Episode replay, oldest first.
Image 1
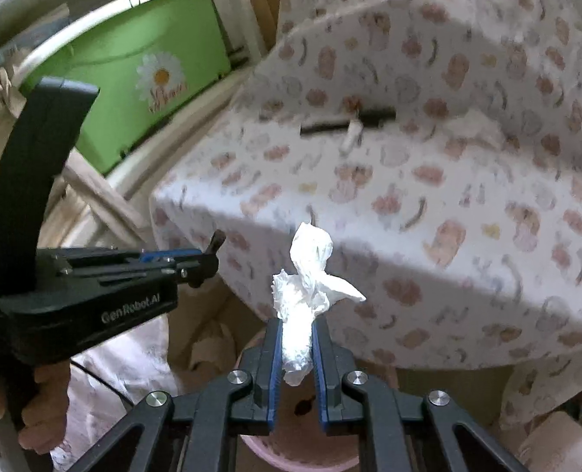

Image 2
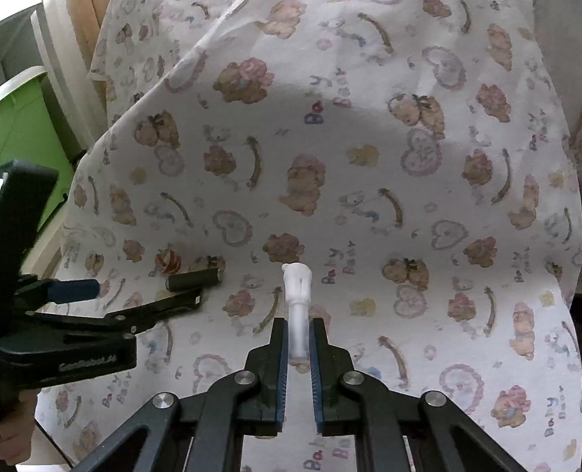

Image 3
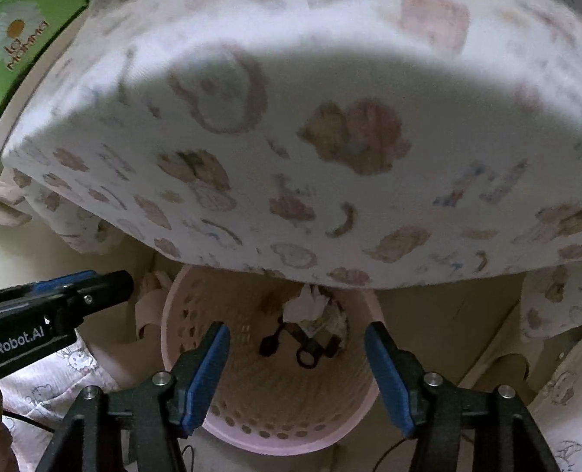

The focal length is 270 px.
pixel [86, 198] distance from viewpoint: 183 mm
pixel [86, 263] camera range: 353 mm
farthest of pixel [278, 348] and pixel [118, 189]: Pixel [278, 348]
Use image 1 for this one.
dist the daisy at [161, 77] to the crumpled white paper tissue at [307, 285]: 484 mm
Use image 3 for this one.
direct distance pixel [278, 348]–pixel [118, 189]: 378 mm
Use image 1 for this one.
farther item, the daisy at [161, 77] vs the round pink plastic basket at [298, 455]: The daisy
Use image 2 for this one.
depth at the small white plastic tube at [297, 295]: 141 mm
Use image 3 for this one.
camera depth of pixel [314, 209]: 118 mm
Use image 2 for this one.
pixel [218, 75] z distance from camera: 130 mm
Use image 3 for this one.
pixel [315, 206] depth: 116 mm
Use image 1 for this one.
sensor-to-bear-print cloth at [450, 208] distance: 192 mm
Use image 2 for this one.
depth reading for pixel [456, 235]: 170 mm
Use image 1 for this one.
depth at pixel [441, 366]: 240 mm
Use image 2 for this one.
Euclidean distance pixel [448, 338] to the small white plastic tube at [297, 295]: 109 mm
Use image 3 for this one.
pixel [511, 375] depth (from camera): 267 mm
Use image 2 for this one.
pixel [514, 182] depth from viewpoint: 133 mm
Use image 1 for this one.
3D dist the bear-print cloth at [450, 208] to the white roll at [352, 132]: 139 mm
